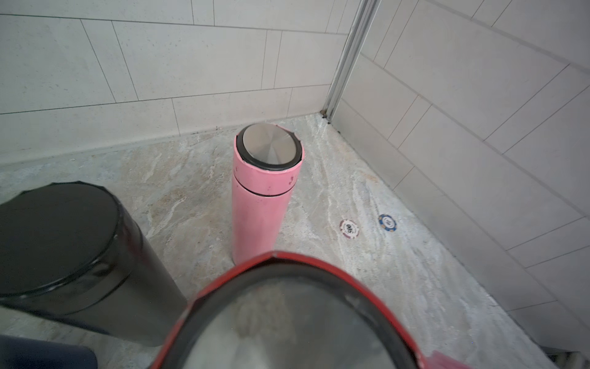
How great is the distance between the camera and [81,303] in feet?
0.35

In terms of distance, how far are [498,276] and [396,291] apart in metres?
0.26

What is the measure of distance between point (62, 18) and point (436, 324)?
2.334 ft

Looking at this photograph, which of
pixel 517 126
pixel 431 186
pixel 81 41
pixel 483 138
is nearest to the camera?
pixel 81 41

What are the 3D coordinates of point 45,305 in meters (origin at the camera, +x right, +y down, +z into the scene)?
(-0.114, 0.050, 0.096)

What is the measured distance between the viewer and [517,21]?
32.1 centimetres

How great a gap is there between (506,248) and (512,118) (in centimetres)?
23.4

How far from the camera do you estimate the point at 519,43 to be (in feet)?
1.07

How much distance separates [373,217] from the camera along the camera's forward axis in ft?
1.48

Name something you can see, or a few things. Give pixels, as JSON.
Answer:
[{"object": "thermos lid", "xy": [287, 319]}]

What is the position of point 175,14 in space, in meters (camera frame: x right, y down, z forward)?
(-0.183, -0.277, 0.340)

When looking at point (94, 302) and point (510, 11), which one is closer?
point (94, 302)

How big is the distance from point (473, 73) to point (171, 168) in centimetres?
59.9

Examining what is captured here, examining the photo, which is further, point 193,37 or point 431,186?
point 431,186

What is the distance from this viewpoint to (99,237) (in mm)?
107

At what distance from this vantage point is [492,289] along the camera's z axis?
17.42 inches

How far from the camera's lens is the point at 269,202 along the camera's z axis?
0.632ft

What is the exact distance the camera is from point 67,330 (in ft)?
0.81
